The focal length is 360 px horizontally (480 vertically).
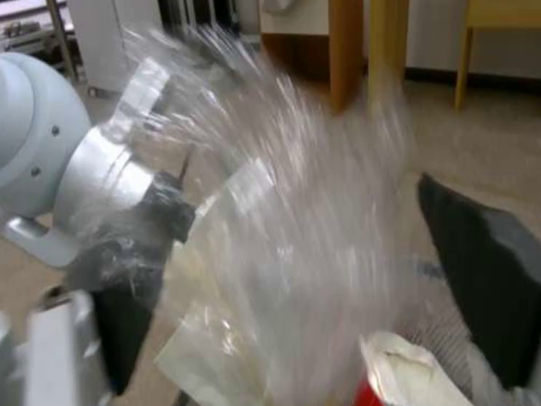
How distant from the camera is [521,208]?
0.99 metres

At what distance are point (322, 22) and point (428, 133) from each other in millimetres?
564

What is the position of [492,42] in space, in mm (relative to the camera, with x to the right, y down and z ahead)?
(997, -540, 1562)

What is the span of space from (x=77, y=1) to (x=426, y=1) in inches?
74.36

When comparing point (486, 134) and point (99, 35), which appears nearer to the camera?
point (486, 134)

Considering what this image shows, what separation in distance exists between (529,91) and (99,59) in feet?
7.35

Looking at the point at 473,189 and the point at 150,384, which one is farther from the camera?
the point at 473,189

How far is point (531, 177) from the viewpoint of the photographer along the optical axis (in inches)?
43.05

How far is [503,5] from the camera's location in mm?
1315

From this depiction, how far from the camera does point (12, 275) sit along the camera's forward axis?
3.578ft

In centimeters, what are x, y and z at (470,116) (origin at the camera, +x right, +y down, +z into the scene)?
(83.0, -26.9, 145.1)

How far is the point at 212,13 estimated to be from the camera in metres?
2.48

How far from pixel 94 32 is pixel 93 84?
277mm

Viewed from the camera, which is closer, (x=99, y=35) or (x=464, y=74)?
(x=464, y=74)

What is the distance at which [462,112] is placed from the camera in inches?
58.38

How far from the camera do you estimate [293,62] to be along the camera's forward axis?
1841mm

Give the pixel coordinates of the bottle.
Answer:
(274,245)

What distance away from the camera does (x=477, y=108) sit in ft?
4.91
